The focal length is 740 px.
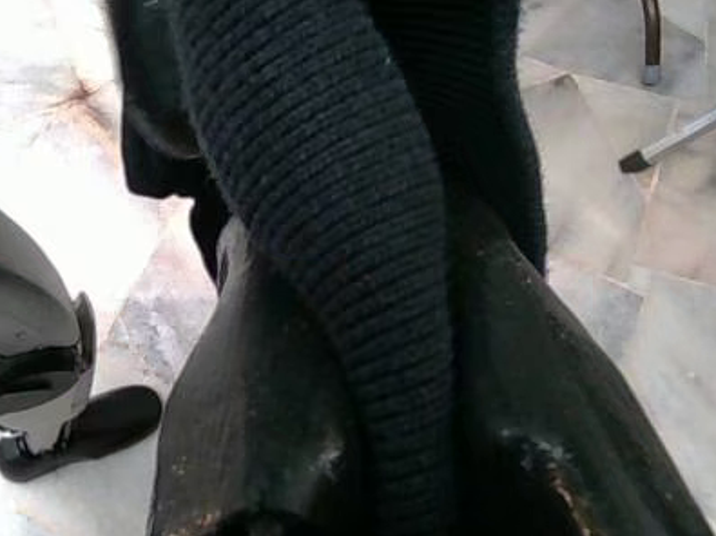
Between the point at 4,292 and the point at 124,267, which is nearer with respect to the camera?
the point at 4,292

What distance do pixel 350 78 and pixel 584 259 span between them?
0.968 metres

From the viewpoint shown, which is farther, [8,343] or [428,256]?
[8,343]

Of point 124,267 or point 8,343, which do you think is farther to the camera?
point 124,267

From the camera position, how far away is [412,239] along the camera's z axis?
0.190ft

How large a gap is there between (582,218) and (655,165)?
5.82 inches

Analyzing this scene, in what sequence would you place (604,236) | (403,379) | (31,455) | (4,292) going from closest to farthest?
(403,379) → (4,292) → (31,455) → (604,236)

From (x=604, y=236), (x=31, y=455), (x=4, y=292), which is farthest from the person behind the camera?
(x=604, y=236)

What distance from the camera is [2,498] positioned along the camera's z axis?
2.530 feet

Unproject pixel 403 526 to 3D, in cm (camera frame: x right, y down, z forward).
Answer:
(0.4, 2.1, 5.9)

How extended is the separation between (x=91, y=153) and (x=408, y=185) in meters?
1.007

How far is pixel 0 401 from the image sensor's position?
467mm

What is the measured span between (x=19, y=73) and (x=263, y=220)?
3.703ft

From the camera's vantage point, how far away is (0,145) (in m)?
0.974

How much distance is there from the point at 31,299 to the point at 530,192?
0.385 metres

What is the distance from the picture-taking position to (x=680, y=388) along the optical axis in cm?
92.5

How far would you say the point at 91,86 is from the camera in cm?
103.1

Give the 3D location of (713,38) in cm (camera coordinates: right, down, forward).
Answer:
(54.8, -35.6, 118.4)

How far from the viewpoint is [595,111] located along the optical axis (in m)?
1.088

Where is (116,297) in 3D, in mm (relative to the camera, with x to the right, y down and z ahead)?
(-303, 38, 887)

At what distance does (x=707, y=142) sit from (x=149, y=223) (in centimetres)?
79.9

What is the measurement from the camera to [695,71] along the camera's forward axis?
1148 mm

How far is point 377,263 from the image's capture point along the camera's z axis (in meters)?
0.058
